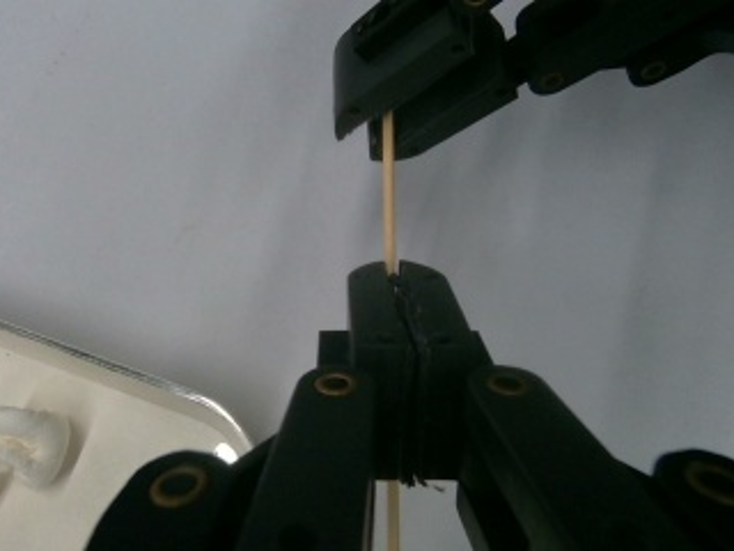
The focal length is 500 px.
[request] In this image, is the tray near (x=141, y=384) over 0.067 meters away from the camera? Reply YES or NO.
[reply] YES
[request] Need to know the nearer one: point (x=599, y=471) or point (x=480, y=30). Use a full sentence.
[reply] Weighing point (x=599, y=471) against point (x=480, y=30) for camera distance, the nearer is point (x=599, y=471).
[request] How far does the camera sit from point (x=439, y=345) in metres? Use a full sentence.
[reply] Seen from the camera, point (x=439, y=345) lies at a depth of 0.078 meters.
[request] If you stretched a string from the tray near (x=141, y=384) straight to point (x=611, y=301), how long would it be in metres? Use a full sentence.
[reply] The distance from the tray near (x=141, y=384) to point (x=611, y=301) is 0.148 meters.
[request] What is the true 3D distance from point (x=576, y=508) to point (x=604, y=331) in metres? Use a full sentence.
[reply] Point (x=576, y=508) and point (x=604, y=331) are 0.124 meters apart.
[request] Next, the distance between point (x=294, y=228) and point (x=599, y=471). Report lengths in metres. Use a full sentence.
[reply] Between point (x=294, y=228) and point (x=599, y=471), the distance is 0.130 meters.
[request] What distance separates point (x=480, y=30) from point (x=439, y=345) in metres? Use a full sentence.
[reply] Point (x=480, y=30) and point (x=439, y=345) sit about 0.080 meters from each other.
